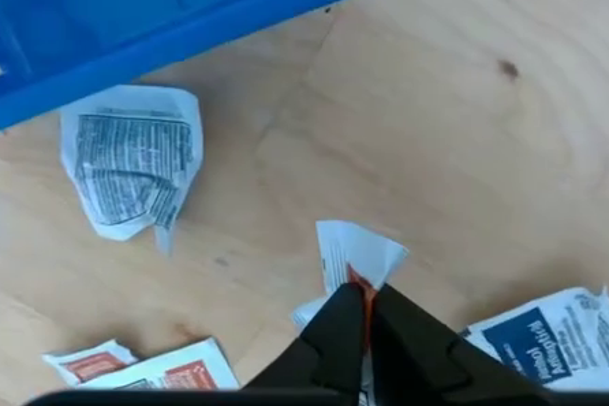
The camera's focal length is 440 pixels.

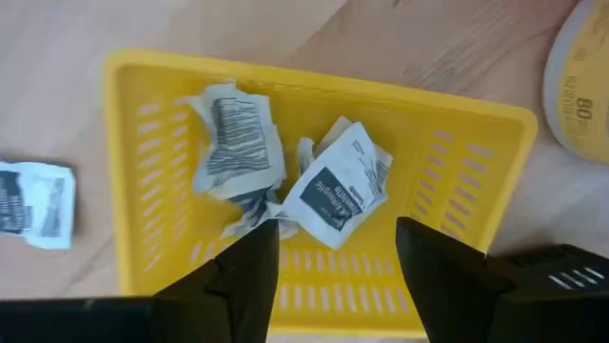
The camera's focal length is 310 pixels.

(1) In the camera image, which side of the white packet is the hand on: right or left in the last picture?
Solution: Right
